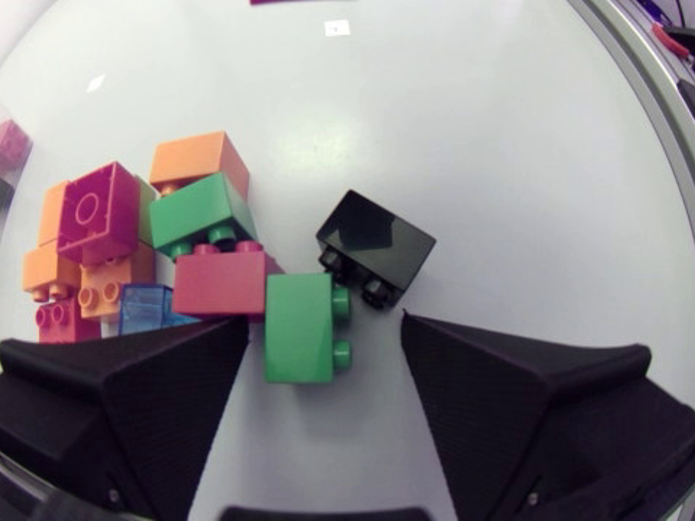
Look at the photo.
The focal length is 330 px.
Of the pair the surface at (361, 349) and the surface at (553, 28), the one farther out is the surface at (553, 28).
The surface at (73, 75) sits 187mm from the camera.
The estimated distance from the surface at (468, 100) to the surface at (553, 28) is 139mm.
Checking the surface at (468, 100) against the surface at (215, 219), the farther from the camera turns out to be the surface at (468, 100).
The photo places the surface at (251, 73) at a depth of 160mm.
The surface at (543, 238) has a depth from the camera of 125mm.
